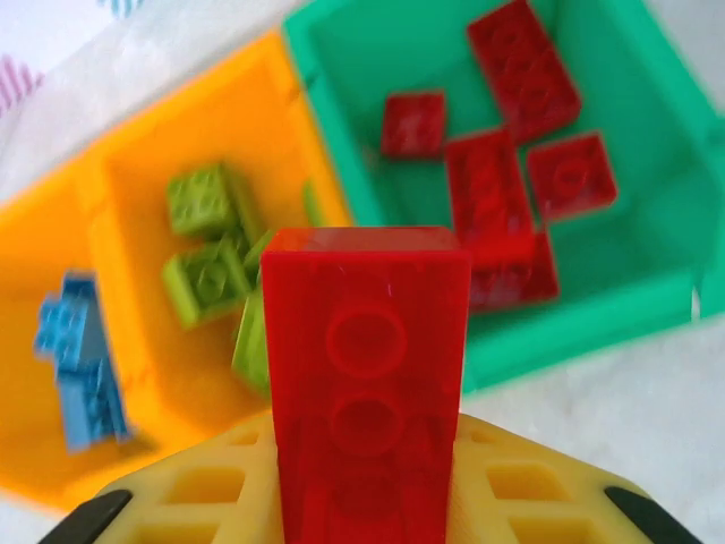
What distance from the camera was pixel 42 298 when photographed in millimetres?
294

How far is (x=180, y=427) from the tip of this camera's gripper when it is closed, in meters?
0.14

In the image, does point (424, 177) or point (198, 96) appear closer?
point (198, 96)

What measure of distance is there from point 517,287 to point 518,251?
1.7cm

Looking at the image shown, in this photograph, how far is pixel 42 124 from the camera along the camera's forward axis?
35.7 centimetres

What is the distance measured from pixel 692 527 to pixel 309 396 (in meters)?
0.22

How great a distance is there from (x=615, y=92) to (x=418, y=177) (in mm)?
99

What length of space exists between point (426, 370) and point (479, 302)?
147mm

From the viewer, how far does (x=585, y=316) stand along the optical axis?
0.17 meters

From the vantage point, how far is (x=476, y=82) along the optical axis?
23.9 centimetres

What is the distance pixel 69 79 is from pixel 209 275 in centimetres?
25.5

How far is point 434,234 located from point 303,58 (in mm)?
152

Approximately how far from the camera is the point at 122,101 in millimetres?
330

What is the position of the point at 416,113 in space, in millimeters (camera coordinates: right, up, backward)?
(31, 83, -230)

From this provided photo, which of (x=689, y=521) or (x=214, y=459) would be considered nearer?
(x=214, y=459)

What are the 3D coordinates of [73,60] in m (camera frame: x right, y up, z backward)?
(-0.227, 0.170, -0.352)

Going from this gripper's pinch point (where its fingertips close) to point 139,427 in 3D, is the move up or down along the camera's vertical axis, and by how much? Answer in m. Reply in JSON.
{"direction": "down", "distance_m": 0.035}

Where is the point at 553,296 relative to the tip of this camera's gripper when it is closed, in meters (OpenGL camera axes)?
(0.084, 0.025, -0.101)

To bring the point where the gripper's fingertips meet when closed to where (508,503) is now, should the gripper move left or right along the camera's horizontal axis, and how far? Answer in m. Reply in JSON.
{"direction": "right", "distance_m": 0.018}

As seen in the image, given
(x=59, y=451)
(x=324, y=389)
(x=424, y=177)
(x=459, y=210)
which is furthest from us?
(x=59, y=451)

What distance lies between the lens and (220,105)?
0.22 m

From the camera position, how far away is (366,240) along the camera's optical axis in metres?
0.06

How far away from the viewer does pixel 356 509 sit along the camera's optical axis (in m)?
0.07

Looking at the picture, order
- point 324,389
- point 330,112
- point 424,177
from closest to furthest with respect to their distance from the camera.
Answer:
point 324,389
point 330,112
point 424,177

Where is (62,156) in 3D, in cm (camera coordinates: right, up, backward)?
(-23.1, 9.1, -34.6)

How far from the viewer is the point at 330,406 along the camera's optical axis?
0.06m

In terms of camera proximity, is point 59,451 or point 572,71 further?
point 59,451
